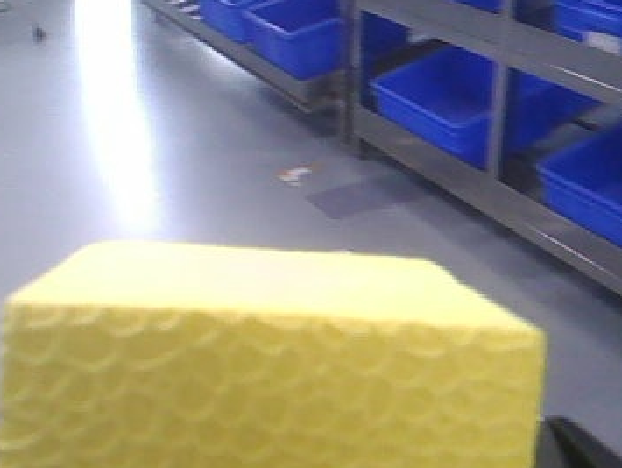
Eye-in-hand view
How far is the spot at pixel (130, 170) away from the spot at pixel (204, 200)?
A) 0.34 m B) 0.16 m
A
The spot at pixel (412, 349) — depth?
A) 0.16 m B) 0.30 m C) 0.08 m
C
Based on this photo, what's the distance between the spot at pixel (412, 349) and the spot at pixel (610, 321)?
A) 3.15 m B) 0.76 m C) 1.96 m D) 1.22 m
C
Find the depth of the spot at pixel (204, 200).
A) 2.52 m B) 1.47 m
A
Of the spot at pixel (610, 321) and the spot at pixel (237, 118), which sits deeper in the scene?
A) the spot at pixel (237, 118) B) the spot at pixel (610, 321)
A
